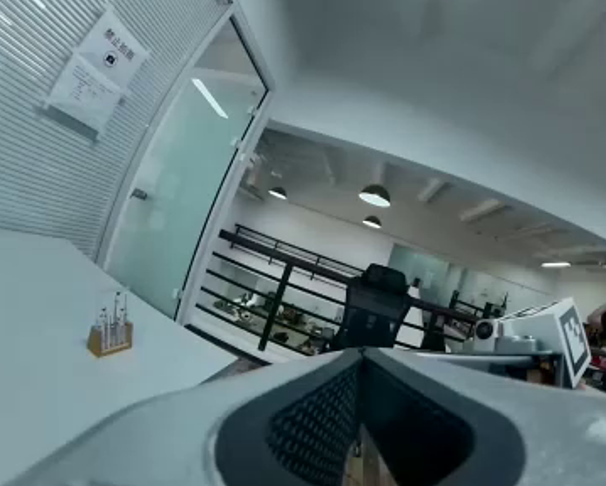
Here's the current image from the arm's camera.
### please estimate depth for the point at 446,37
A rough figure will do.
1.8 meters

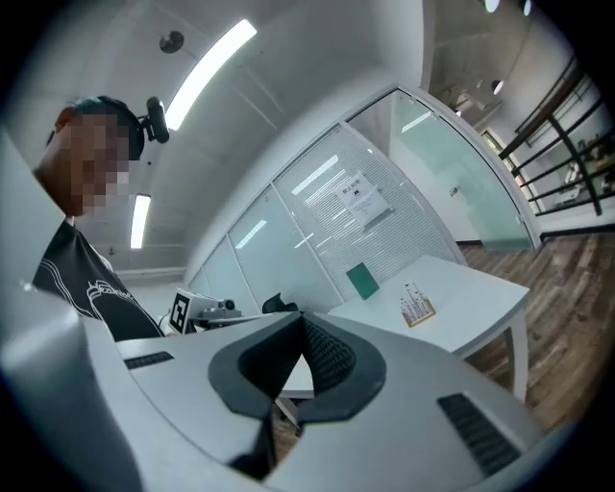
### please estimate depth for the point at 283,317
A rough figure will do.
0.1 meters

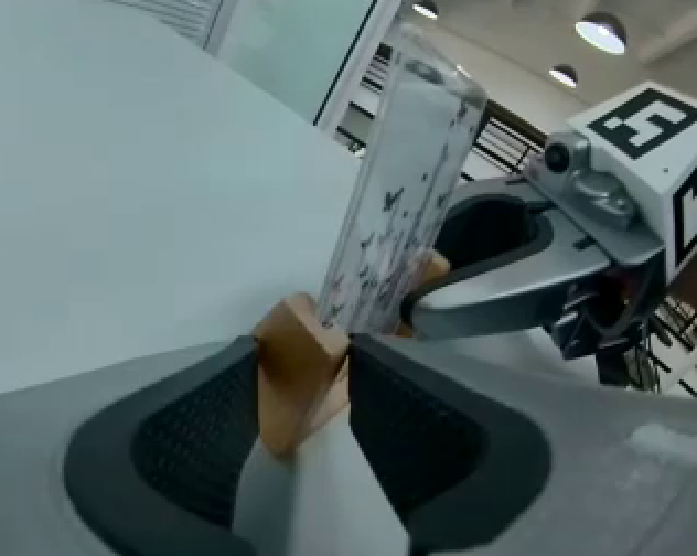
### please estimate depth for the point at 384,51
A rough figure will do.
1.7 meters

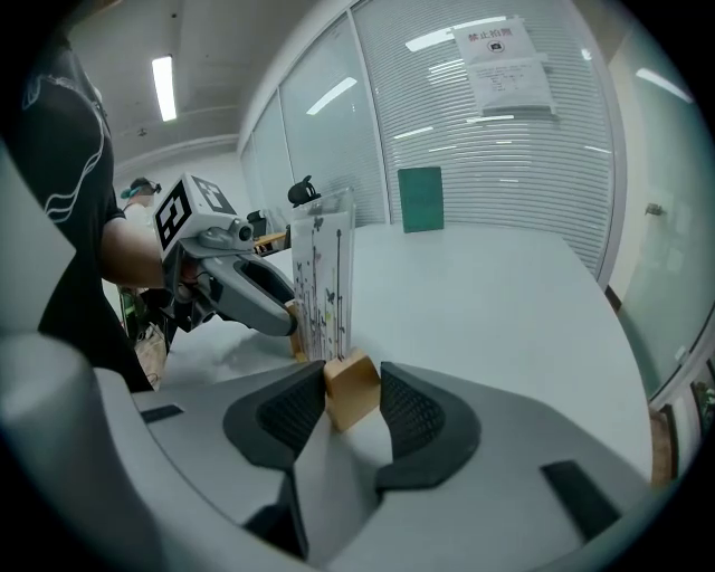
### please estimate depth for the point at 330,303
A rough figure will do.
0.1 meters

